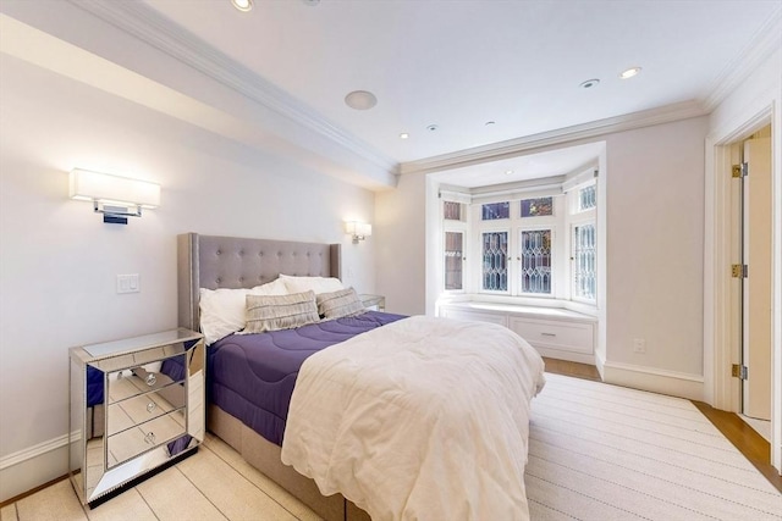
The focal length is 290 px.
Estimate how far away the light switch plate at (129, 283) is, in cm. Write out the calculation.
Endpoints: (116, 283), (140, 283)
True span ≈ 16.3 cm
Apparent span = 140 - 116 = 24 px
Depth = focal length · true span / apparent span = 290 · 16.3 / 24 = 197.0 cm
